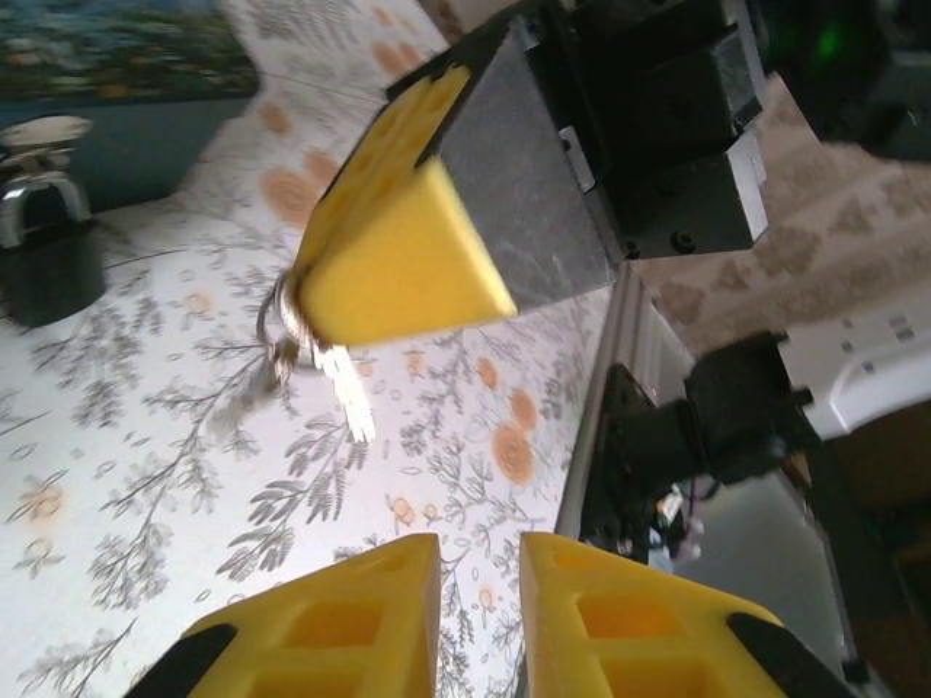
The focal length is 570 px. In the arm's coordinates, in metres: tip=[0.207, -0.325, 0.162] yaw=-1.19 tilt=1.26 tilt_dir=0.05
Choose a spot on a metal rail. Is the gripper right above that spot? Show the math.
Metal rail: at (584, 448)
Spot straight below the gripper: (143, 668)
Error right in the image ≈ 0.267 m
Error up in the image ≈ 0.179 m
Image right, in the arm's axes = (cos(yaw), sin(yaw)) = (cos(-1.19), sin(-1.19)) = (0.372, -0.928)
Image up, in the arm's axes = (-sin(yaw), cos(yaw)) = (0.928, 0.372)
Move = error right × image right + error up × image up = 0.267 × (0.372, -0.928) + 0.179 × (0.928, 0.372) = (0.265, -0.181) m
New position = tip + move = (0.207, -0.325) + (0.265, -0.181) = (0.472, -0.506) m
Length of the move = √(0.265² + (-0.181)²) = 0.321 m
Lined up (within 0.02 m)? 0.321 ≥ 0.02, so no
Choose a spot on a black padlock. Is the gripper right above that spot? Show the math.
Black padlock: at (44, 255)
Spot straight below the gripper: (143, 668)
Error right in the image ≈ -0.079 m
Error up in the image ≈ 0.103 m
Image right, in the arm's axes = (cos(yaw), sin(yaw)) = (cos(-1.19), sin(-1.19)) = (0.372, -0.928)
Image up, in the arm's axes = (-sin(yaw), cos(yaw)) = (0.928, 0.372)
Move = error right × image right + error up × image up = -0.079 × (0.372, -0.928) + 0.103 × (0.928, 0.372) = (0.066, 0.112) m
New position = tip + move = (0.207, -0.325) + (0.066, 0.112) = (0.273, -0.213) m
Length of the move = √(0.066² + 0.112²) = 0.130 m
Lined up (within 0.02 m)? 0.130 ≥ 0.02, so no
